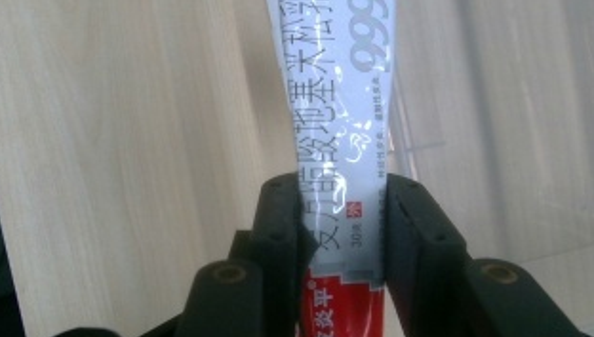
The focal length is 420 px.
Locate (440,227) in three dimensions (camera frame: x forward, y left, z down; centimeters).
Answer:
(7.7, -2.7, 1.1)

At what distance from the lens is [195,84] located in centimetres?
25.1

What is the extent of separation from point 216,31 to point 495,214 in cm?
21.4

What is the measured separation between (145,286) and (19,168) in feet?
0.329

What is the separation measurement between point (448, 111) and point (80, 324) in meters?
0.263

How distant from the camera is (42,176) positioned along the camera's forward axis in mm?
242

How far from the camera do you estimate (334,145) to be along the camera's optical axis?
0.284 feet

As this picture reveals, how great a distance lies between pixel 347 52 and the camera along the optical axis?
85 mm

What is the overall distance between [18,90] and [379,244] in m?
0.242

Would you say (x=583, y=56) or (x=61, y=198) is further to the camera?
(x=583, y=56)

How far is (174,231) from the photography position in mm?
251

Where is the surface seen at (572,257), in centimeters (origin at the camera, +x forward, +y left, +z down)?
(28.0, -18.9, 6.2)

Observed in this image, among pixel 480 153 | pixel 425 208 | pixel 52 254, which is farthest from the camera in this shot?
pixel 480 153

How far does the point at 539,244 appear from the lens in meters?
0.277

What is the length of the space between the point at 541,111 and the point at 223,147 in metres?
0.210

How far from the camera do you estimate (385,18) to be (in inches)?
3.39

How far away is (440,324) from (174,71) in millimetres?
219

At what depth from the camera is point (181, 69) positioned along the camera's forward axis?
0.821 ft

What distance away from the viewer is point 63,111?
0.243 m

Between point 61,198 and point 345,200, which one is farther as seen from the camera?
point 61,198

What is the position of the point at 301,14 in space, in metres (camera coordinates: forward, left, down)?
(0.083, -0.001, -0.031)

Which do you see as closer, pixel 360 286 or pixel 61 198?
pixel 360 286

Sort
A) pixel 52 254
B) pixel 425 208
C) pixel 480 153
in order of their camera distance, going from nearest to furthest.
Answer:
1. pixel 425 208
2. pixel 52 254
3. pixel 480 153
